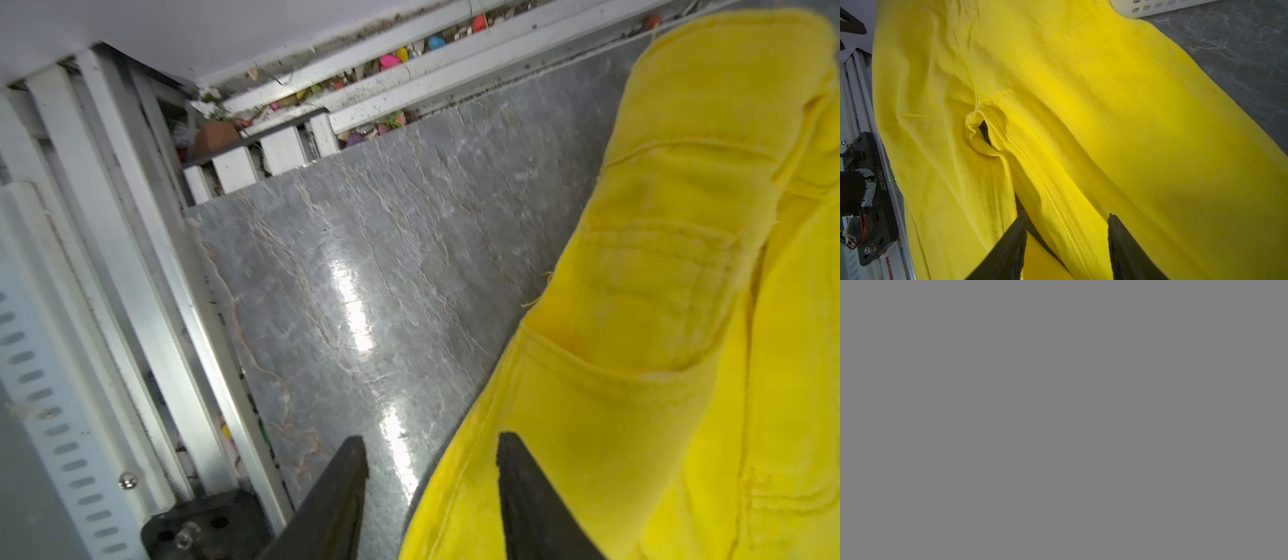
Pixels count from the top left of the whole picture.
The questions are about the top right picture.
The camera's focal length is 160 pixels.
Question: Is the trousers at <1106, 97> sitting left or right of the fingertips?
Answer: Right.

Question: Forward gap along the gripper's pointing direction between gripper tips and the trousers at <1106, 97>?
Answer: Approx. 4.0 inches.

